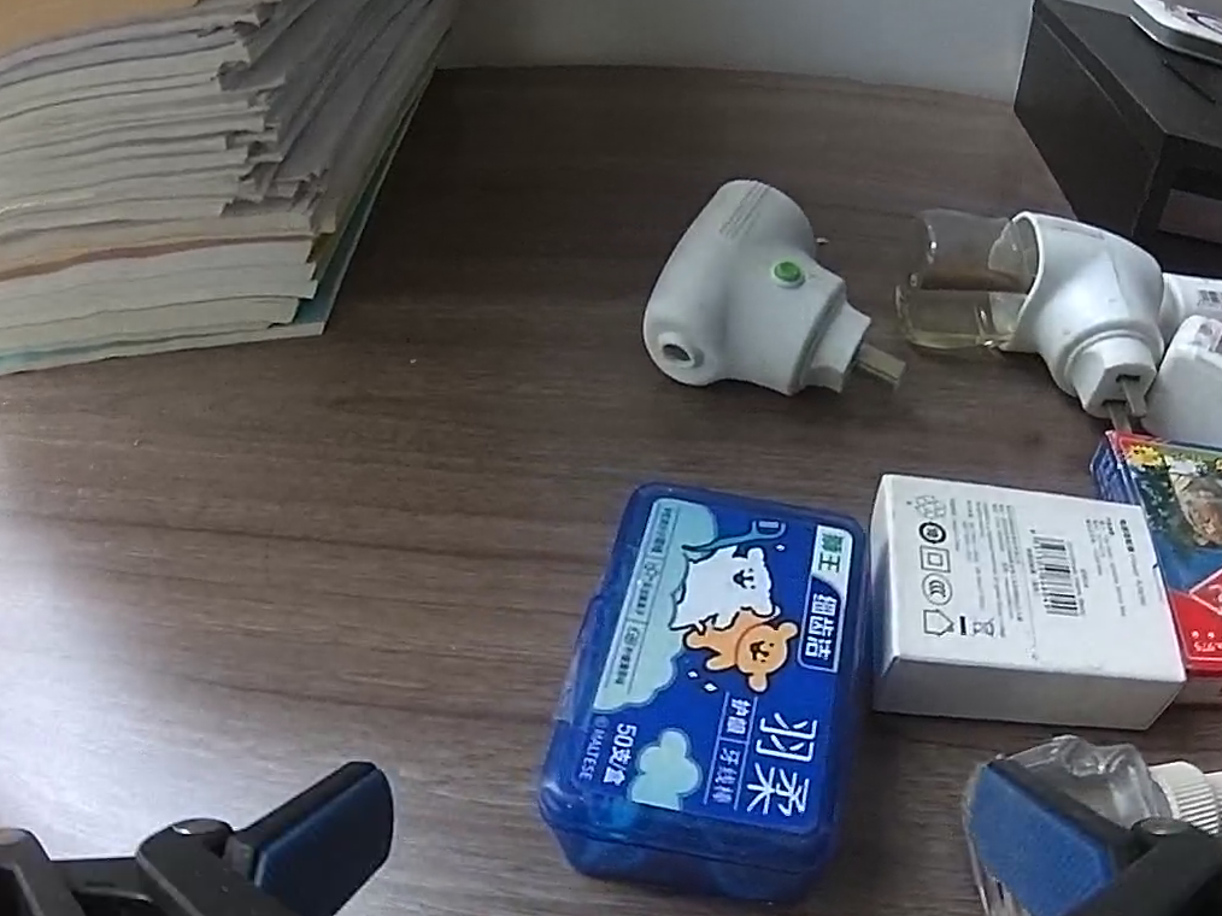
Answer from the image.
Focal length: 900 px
[request] Should the camera pan left to bring the white charger to the centre of the shot?
[reply] no
[request] If the frame stays fixed, which way must the picture move to put the white charger in the centre, right or left?
[reply] left
